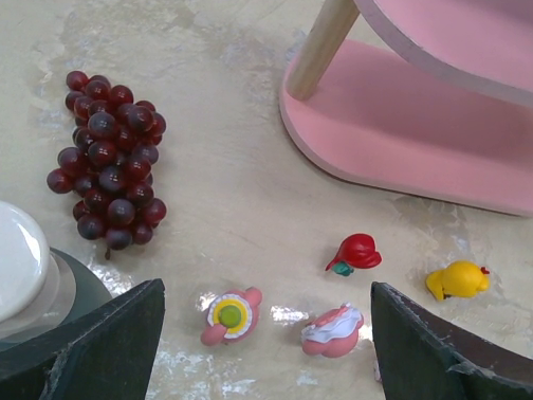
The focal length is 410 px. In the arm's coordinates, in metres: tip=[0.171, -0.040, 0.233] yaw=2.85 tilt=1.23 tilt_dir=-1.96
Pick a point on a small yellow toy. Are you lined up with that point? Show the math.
Small yellow toy: at (463, 278)
Spot straight below the gripper: (204, 343)
Offset right in the image ~ 0.240 m
Offset up in the image ~ 0.067 m
Image right, in the arm's axes = (cos(yaw), sin(yaw)) = (cos(2.85), sin(2.85)) = (-0.958, 0.287)
Image up, in the arm's axes = (-sin(yaw), cos(yaw)) = (-0.287, -0.958)
Move = offset right * image right + offset up * image up = 0.240 * (-0.958, 0.287) + 0.067 * (-0.287, -0.958) = (-0.249, 0.005) m
Target = tip + move = (0.171, -0.040) + (-0.249, 0.005) = (-0.078, -0.035) m
Length of the move = sqrt((-0.249)**2 + 0.005**2) = 0.249 m
Lined up (within 0.02 m)? 0.249 >= 0.02, so no
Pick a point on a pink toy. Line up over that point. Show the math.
Pink toy: at (331, 337)
Spot straight below the gripper: (204, 343)
Offset right in the image ~ 0.097 m
Offset up in the image ~ 0.007 m
Image right, in the arm's axes = (cos(yaw), sin(yaw)) = (cos(2.85), sin(2.85)) = (-0.958, 0.287)
Image up, in the arm's axes = (-sin(yaw), cos(yaw)) = (-0.287, -0.958)
Move = offset right * image right + offset up * image up = 0.097 * (-0.958, 0.287) + 0.007 * (-0.287, -0.958) = (-0.095, 0.021) m
Target = tip + move = (0.171, -0.040) + (-0.095, 0.021) = (0.076, -0.019) m
Length of the move = sqrt((-0.095)**2 + 0.021**2) = 0.097 m
Already lined up (within 0.02 m)? 0.097 >= 0.02, so no
